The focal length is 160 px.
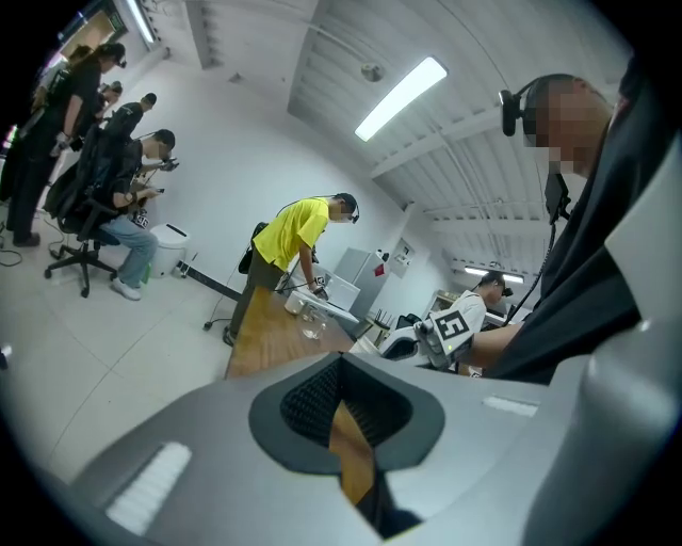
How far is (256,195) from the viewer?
1.889 metres

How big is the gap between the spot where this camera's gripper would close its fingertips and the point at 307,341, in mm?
560

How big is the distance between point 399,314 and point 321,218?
271.2 centimetres

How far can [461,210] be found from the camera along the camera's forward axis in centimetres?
213.2

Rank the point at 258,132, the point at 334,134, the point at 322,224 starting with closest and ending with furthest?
the point at 322,224
the point at 258,132
the point at 334,134

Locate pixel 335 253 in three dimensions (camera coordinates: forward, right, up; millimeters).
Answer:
(2406, -69, 273)

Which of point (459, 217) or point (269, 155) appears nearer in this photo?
point (269, 155)

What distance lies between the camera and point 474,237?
243.7 cm

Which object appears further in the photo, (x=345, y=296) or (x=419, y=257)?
(x=419, y=257)

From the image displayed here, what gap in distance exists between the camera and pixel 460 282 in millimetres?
3597

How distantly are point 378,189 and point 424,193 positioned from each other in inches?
30.67

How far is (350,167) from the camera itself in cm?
227.7

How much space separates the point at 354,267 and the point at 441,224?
6.511ft

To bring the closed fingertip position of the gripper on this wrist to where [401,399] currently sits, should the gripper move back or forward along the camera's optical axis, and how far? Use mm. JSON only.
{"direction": "back", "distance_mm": 48}

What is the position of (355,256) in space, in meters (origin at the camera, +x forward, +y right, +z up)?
(2.174, 0.214, 0.203)

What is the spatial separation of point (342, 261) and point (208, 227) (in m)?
1.921

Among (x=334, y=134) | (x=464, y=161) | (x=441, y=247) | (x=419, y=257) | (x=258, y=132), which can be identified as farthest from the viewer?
(x=441, y=247)

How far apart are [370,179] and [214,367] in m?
3.085

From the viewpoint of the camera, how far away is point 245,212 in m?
1.882

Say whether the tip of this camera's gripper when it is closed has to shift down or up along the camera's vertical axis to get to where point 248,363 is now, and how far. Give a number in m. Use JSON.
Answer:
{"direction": "down", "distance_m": 0.166}

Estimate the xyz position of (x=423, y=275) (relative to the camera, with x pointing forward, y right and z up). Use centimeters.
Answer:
(320.2, 179.0, -9.3)

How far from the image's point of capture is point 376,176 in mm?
2289

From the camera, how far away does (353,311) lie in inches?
81.42

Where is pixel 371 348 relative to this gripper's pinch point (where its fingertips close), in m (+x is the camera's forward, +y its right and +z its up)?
(0.201, 0.058, -0.106)

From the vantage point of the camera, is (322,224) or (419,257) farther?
(419,257)

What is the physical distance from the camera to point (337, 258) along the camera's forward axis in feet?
7.968

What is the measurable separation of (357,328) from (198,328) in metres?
1.909
